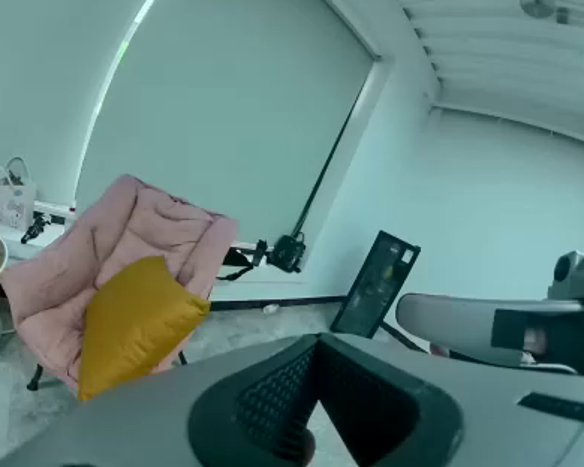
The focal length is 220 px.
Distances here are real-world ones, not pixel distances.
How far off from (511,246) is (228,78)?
2.66 meters

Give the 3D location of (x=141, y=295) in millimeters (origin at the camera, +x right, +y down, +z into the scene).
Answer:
(-389, 161, 523)

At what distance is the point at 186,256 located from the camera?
0.93m

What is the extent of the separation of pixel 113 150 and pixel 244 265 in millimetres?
1139

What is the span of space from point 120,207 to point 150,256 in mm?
295

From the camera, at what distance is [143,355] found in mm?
411

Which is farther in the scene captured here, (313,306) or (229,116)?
(313,306)

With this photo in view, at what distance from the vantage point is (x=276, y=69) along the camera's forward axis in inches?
52.88

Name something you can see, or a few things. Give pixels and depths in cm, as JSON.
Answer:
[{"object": "pillow", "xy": [135, 322], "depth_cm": 44.3}]

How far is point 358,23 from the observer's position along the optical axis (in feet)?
4.53

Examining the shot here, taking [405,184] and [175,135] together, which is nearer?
[175,135]

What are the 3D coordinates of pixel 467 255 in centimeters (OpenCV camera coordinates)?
(169.6, 22.3, 181.9)

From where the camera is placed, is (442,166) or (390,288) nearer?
(390,288)

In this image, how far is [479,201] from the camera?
1779 mm

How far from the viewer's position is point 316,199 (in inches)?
79.59

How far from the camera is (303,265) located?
2.02m

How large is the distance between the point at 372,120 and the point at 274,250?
142.3 cm

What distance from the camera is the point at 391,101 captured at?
5.829 feet
